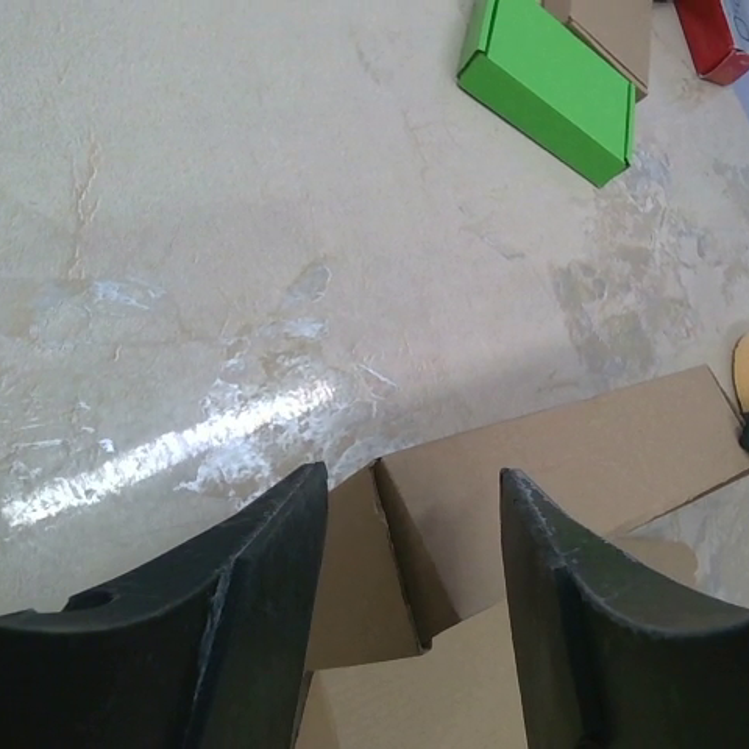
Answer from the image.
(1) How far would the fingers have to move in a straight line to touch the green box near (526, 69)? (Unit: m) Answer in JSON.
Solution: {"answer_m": 0.313}
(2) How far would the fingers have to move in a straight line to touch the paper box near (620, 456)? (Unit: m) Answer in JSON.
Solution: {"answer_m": 0.097}
